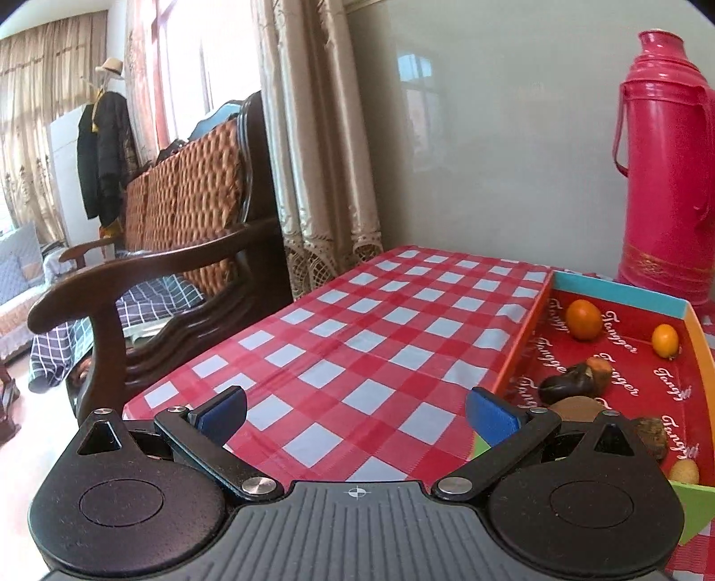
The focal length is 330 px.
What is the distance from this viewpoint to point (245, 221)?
713 mm

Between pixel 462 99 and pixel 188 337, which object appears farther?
pixel 188 337

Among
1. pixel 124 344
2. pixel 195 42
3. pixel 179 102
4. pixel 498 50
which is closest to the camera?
pixel 498 50

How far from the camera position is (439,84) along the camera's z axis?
1.564 feet

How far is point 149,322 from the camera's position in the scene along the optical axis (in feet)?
2.222

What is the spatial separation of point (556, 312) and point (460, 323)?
0.109 meters

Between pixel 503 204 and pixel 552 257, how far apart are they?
120 millimetres

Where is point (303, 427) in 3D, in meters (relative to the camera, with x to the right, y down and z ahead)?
(-0.040, 0.089, 0.240)

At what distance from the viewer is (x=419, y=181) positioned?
0.589 meters

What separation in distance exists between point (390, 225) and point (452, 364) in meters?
0.447

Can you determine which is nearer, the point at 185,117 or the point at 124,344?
the point at 124,344

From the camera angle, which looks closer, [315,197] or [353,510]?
[353,510]

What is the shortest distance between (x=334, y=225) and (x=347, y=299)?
0.808 feet

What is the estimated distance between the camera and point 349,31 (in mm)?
473

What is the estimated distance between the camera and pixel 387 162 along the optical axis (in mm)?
618

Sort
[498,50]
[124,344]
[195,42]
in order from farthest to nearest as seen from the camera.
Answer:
1. [195,42]
2. [124,344]
3. [498,50]

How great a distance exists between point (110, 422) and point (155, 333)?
2.189ft

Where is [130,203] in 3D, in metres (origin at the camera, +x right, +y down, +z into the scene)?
(-1.282, -0.601, 1.507)

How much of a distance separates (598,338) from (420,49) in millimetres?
549

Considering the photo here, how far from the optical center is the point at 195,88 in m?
1.107

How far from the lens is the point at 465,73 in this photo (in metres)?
0.439

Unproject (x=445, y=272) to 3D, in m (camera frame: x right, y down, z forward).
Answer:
(0.130, -0.054, 0.478)

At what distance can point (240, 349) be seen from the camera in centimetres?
35.2
